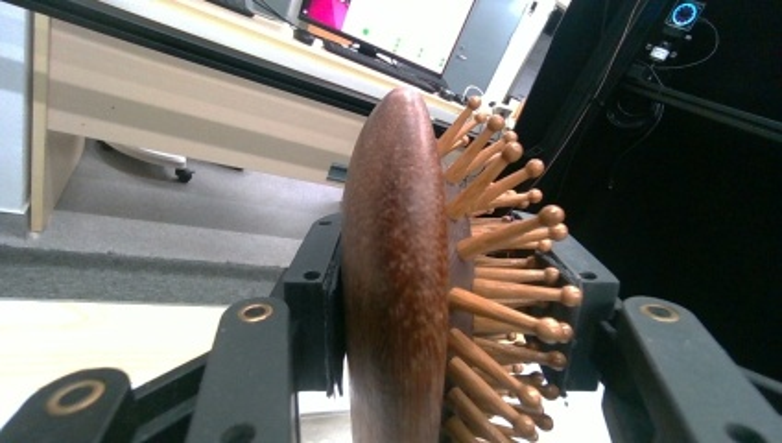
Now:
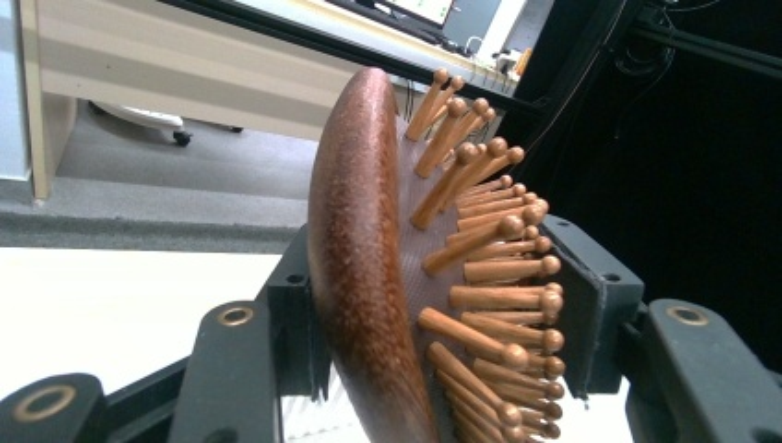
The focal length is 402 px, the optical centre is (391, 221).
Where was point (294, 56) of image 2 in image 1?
[292, 101]
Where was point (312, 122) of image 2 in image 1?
[313, 165]
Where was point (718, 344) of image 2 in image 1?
on the gripper
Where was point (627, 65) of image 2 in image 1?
[619, 118]
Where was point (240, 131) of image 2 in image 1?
[241, 171]
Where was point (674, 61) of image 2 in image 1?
[663, 116]
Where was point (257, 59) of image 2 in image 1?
[256, 104]
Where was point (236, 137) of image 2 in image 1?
[238, 175]
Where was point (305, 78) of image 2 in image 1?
[303, 122]
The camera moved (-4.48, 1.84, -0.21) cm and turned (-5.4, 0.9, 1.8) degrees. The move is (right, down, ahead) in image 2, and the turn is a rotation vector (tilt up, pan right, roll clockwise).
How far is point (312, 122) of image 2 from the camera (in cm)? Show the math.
In image 1: (313, 165)
Lens distortion: small
Without the rotation = (313, 165) rotated by (5.4, -0.9, -1.8) degrees = (303, 128)
Parallax in x = 303 - 312 = -9 px, too small to triangulate
Depth ≈ 134.1 cm
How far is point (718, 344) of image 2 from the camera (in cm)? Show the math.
In image 1: it moves with the camera, so can't triangulate
Depth ≈ 6.2 cm
